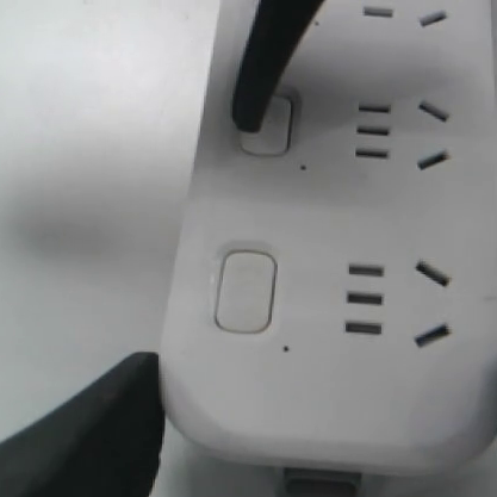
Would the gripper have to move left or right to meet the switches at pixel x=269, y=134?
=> My answer: left.
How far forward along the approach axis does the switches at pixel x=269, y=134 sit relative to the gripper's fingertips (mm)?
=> The switches at pixel x=269, y=134 is 22mm ahead.
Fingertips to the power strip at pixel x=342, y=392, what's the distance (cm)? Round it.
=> The power strip at pixel x=342, y=392 is 2cm away.
